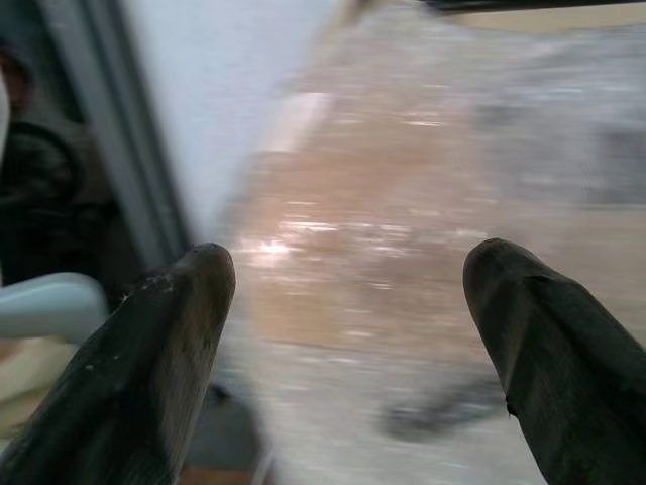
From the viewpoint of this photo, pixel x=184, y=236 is 77.1cm away.
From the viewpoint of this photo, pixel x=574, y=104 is 14.0cm away.
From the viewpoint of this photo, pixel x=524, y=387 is 7.7cm away.
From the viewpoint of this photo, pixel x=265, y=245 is 16.5cm away.
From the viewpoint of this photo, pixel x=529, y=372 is 7.4cm away.
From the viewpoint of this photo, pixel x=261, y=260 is 16.7cm away.
